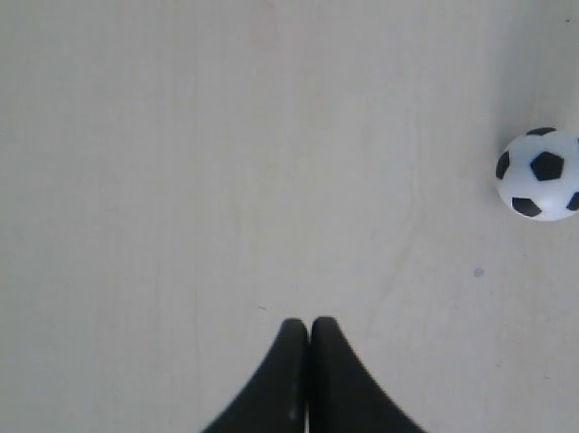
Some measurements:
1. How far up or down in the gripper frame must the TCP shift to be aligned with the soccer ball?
up: 27mm
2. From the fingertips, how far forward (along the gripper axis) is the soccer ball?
70mm
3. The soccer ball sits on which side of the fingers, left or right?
right
